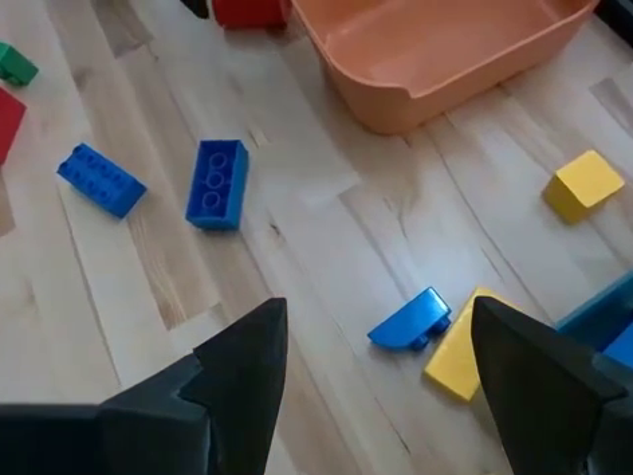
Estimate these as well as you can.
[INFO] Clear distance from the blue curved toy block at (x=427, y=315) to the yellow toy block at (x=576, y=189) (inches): 4.0 inches
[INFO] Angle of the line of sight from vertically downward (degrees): 22 degrees
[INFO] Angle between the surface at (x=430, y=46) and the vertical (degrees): 90 degrees
